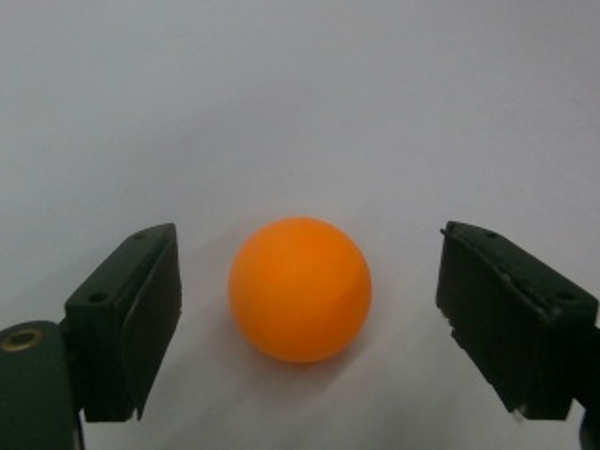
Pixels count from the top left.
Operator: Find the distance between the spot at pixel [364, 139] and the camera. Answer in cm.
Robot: About 17.6 centimeters.
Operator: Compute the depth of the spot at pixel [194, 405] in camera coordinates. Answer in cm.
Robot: About 11.4 centimeters.
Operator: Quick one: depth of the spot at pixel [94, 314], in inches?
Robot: About 2.5 inches.
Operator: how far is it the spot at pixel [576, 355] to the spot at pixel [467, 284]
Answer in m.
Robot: About 0.024 meters.
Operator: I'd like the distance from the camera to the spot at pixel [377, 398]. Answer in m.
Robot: About 0.123 meters.
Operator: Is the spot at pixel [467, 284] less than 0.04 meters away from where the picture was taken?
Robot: No.
